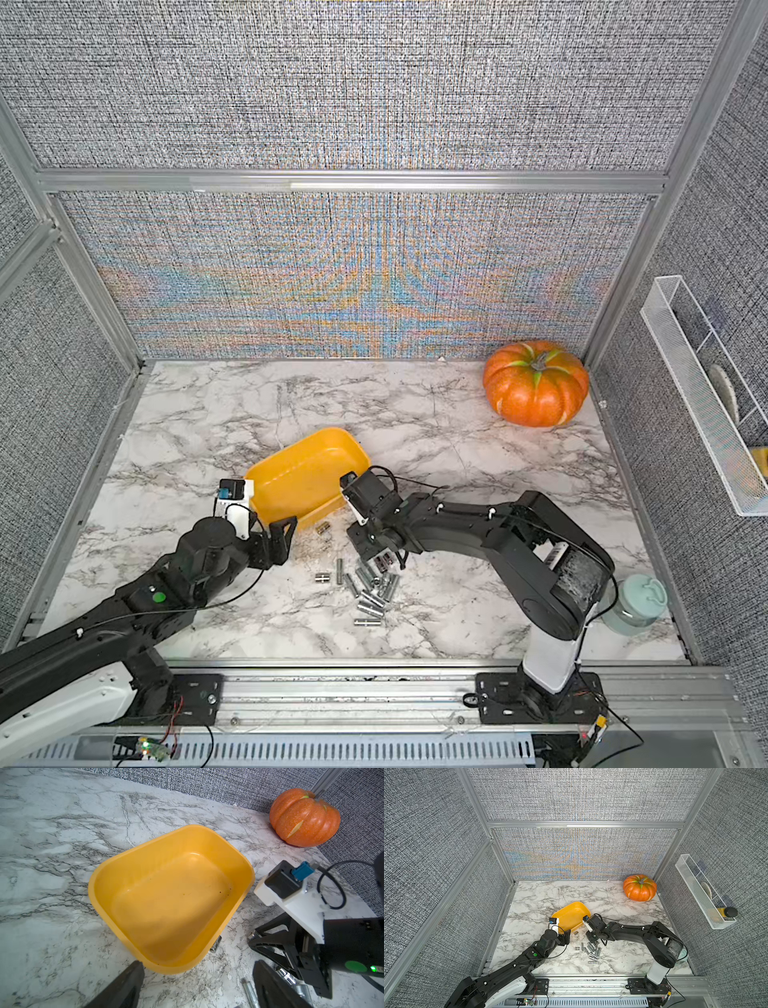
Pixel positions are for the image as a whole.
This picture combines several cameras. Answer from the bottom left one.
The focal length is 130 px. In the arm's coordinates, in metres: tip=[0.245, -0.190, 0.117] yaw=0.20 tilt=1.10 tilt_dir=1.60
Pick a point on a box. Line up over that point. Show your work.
Box: pixel (172, 897)
Where the gripper would land: (181, 971)
Offset right in the image ≈ -0.009 m
Offset up in the image ≈ 0.110 m
Image right, in the arm's axes = (cos(yaw), sin(yaw)) = (cos(0.20), sin(0.20)) = (0.980, 0.199)
Image up, in the arm's axes = (-sin(yaw), cos(yaw)) = (-0.199, 0.980)
Move = offset right × image right + offset up × image up = -0.009 × (0.980, 0.199) + 0.110 × (-0.199, 0.980) = (-0.031, 0.106) m
Goal = tip + move = (0.245, -0.190) + (-0.031, 0.106) = (0.214, -0.084) m
Length of the move = √((-0.031)² + 0.106²) = 0.110 m
Lined up before moving (within 0.02 m)? 0.110 ≥ 0.02, so no
